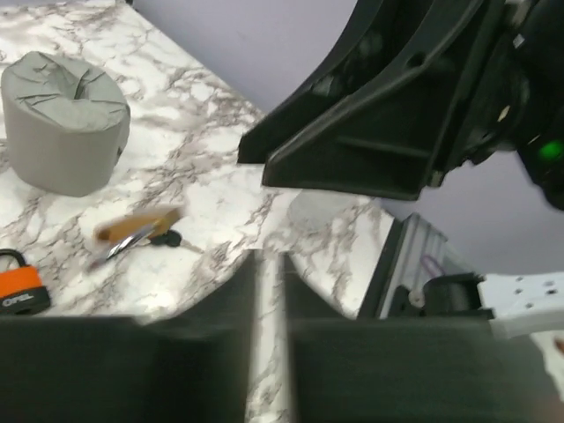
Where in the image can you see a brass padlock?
(132, 226)

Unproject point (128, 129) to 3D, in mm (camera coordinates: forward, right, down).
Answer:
(398, -181, -101)

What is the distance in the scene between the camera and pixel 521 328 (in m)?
0.364

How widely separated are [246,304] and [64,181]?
0.374m

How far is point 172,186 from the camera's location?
475 mm

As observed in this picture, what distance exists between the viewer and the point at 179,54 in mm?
665

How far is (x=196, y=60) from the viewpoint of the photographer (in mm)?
683

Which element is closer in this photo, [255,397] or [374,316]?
[255,397]

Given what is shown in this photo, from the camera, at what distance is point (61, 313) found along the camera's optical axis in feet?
1.072

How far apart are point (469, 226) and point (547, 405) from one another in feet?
1.061

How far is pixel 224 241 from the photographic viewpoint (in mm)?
463

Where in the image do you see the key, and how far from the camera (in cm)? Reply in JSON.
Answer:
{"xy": [170, 235], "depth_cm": 42.3}

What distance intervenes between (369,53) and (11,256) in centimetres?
36.3

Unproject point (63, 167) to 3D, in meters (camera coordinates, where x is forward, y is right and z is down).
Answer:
(0.358, -0.231, -0.050)

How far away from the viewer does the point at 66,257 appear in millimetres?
358

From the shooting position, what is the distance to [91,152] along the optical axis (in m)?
0.356

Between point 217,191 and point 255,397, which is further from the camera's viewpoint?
point 217,191

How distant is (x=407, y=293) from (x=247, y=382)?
1.777ft

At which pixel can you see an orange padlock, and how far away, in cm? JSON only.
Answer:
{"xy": [20, 284], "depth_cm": 30.6}

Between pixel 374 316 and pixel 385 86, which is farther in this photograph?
pixel 374 316
